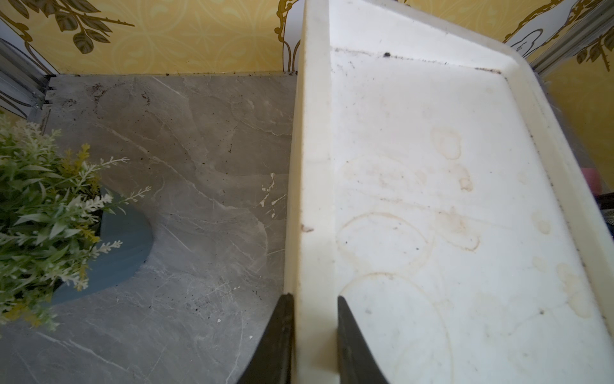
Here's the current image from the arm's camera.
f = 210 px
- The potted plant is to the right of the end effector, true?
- no
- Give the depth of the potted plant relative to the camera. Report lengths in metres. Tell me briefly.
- Somewhere near 0.166 m.
